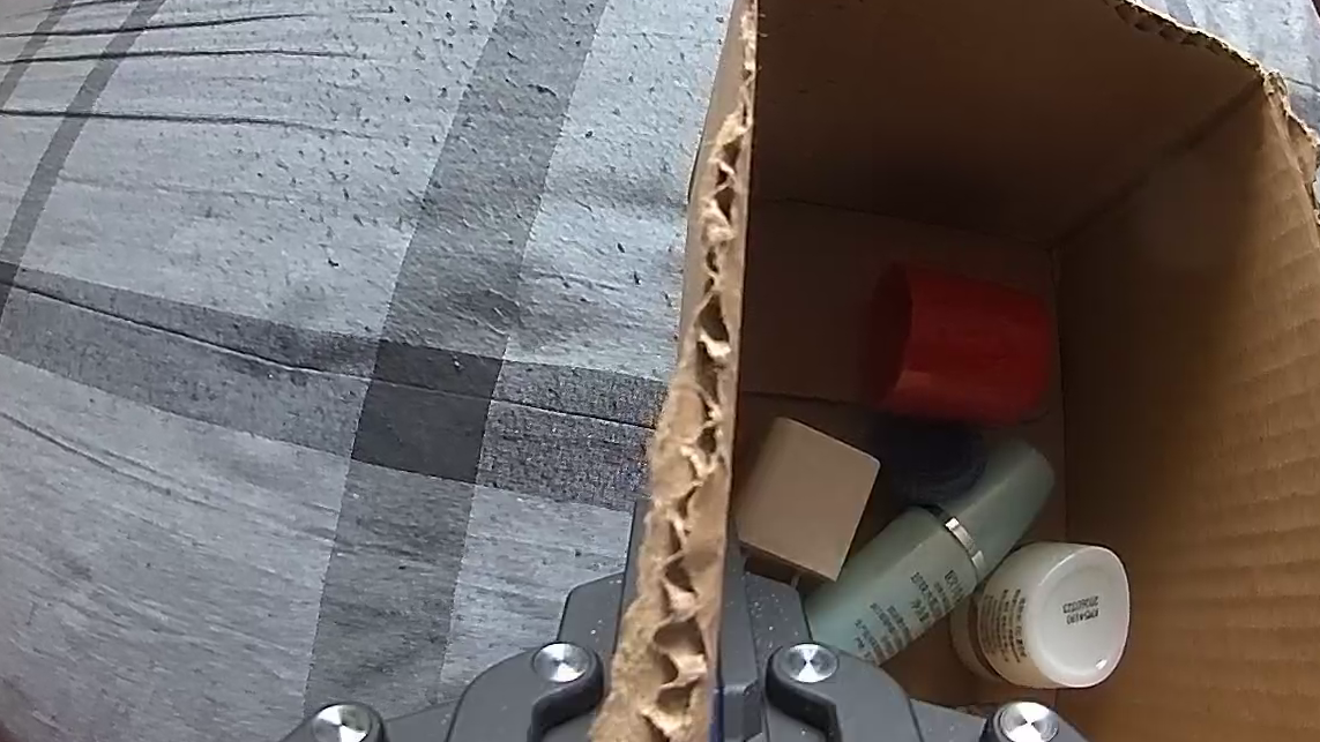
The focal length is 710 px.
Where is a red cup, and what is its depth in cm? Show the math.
Location: (964, 343)
Opposite edges: (953, 421), (971, 276)
Size in the image = sqrt((971 - 953)**2 + (421 - 276)**2) = 146 px
Physical size ~ 4.0 cm
Distance = focal length * physical size / size in the image = 710 * 4.0 / 146 = 19.5 cm
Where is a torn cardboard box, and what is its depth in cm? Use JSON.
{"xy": [1207, 420], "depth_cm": 15.3}
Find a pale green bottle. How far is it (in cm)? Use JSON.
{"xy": [932, 553], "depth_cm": 16.6}
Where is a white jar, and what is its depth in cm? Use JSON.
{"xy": [1051, 614], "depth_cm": 15.1}
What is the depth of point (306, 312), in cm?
21.7
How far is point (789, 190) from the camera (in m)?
0.219
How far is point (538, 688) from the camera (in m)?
0.077
